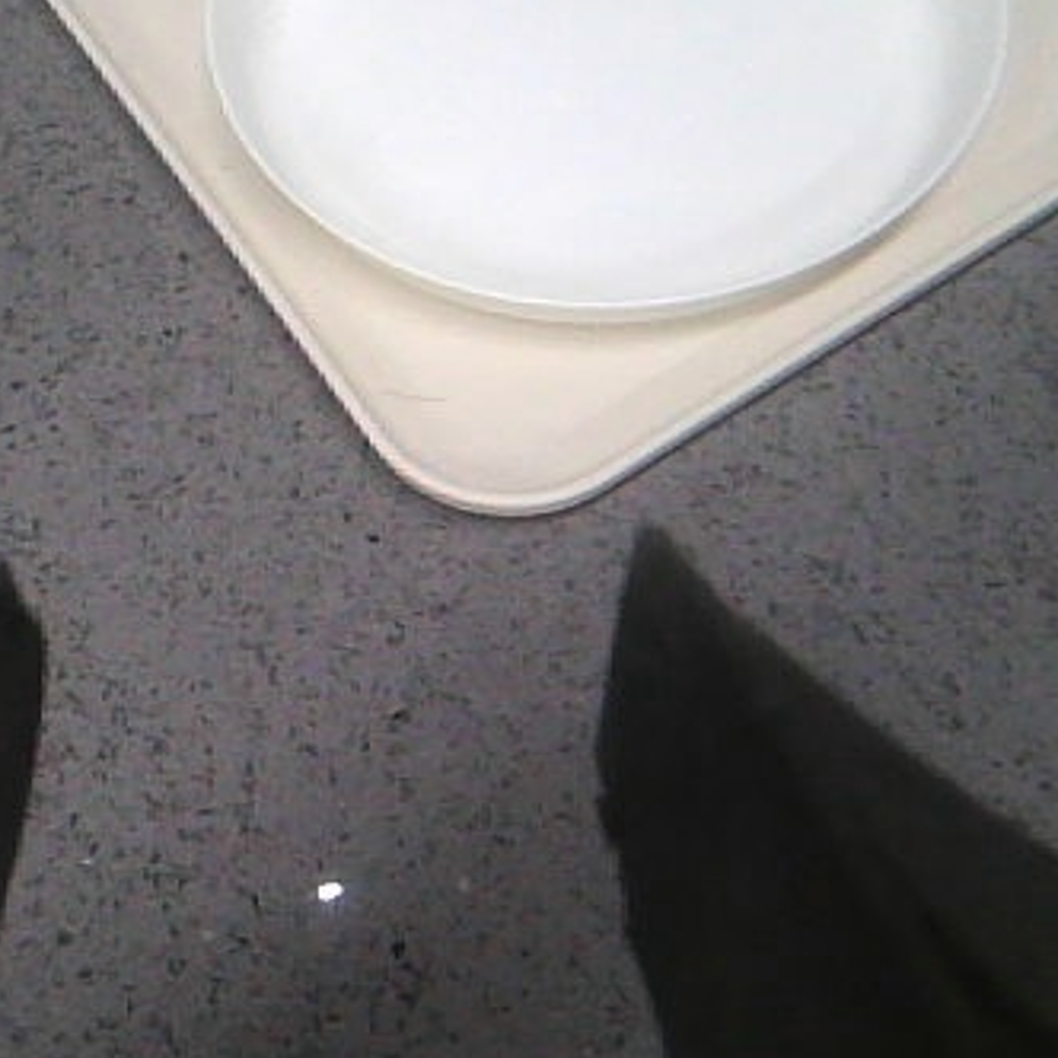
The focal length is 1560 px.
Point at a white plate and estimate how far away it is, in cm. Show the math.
Location: (607, 27)
Edges: (208, 25), (1005, 25)
Size in the image = 1005 - 208 = 797 px
Actual size ~ 18.2 cm
Distance from the camera = focal length * actual size / size in the image = 1560 * 18.2 / 797 = 35.6 cm
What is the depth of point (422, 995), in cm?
27.1
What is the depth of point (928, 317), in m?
0.33
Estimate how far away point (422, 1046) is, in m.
0.27
